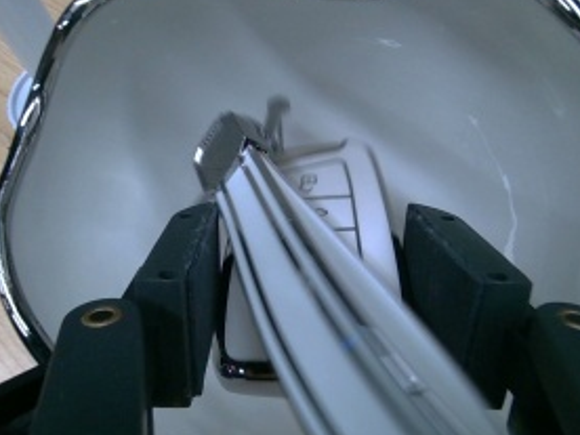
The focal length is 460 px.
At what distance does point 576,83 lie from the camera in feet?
0.29

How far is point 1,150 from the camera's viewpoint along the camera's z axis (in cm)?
21.1

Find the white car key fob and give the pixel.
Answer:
(335, 196)

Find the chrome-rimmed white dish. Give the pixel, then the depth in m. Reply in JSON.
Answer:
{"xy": [568, 131], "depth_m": 0.096}

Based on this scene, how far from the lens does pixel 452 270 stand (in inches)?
3.24

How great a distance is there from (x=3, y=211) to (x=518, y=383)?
0.10m

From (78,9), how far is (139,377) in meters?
0.08

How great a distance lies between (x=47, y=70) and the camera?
0.330 feet

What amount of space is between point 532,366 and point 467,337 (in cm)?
1.1

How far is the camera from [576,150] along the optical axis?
0.314ft

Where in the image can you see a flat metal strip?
(324, 288)

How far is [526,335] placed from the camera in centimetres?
7.2

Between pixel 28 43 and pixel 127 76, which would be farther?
pixel 28 43

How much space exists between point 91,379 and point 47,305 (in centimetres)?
5.0

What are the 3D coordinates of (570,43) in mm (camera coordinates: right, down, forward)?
(52, -32, 86)

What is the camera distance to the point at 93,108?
4.53 inches

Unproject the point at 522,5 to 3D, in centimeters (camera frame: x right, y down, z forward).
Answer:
(4.4, -4.1, 8.9)

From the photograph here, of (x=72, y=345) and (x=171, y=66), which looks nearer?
(x=72, y=345)

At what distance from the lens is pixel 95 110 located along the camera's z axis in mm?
116
